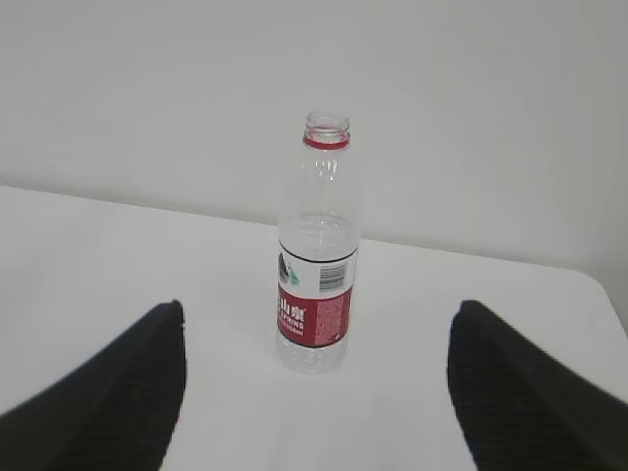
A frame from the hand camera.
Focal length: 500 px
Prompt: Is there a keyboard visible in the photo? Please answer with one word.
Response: No

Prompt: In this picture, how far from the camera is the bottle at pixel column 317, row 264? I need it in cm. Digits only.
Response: 36.3

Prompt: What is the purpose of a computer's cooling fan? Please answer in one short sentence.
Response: A cooling fan moves air to carry heat away from the computer's components.

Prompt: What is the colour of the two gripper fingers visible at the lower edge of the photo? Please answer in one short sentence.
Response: The gripper fingers are black.

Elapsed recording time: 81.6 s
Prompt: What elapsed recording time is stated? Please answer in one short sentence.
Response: The stated elapsed recording time is 81.6 s.

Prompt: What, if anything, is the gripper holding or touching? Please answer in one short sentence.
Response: The gripper is not holding or touching anything.

